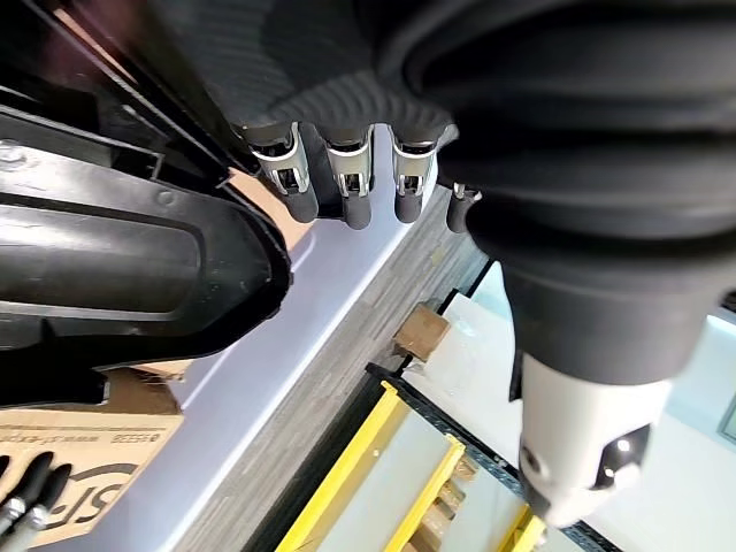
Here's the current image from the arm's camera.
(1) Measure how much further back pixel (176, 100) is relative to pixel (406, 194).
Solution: 8.5 cm.
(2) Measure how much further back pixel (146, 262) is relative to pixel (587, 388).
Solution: 20.9 cm.
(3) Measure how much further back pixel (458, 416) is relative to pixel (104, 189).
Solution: 126.7 cm.
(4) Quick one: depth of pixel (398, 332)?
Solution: 156.6 cm.
